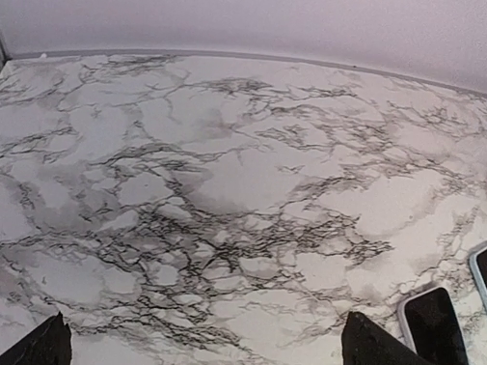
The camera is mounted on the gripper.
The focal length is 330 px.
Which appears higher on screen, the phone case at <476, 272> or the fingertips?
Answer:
the phone case at <476, 272>
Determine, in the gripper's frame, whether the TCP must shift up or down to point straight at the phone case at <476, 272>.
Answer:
down
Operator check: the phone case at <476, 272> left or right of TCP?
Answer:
right
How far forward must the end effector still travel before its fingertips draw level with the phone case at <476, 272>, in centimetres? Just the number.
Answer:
15.2
